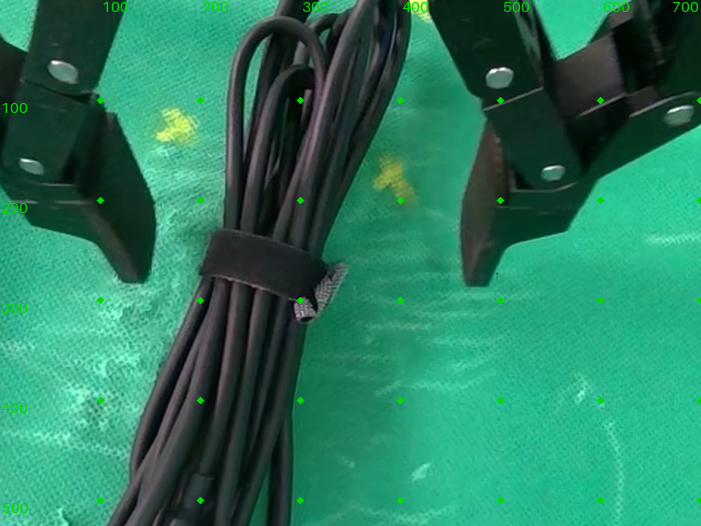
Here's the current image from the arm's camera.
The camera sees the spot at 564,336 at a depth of 6.9 inches.
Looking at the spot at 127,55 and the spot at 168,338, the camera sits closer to the spot at 168,338.
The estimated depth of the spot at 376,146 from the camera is 7.4 inches.
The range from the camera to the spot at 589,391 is 6.7 inches.
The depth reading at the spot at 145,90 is 7.4 inches.
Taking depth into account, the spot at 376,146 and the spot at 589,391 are 3.6 inches apart.
